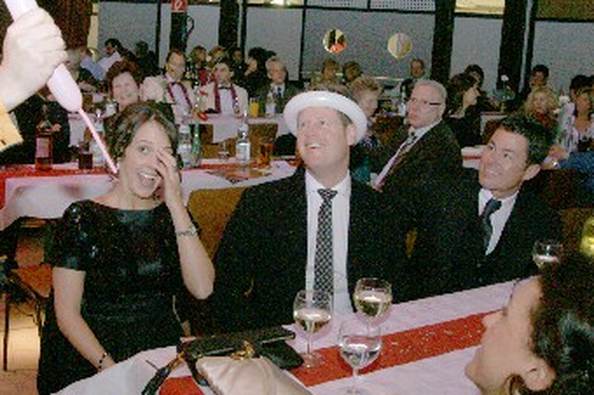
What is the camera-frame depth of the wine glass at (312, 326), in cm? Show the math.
Edge pixels: (302, 291), (318, 364)
True span across the view ≈ 17.0 cm
Span in pixels = √((318 - 302)² + (364 - 291)²) = 75 px
Focal length ≈ 700 px
Depth = focal length × true span / span in pixels = 700 × 17.0 / 75 = 158.7 cm
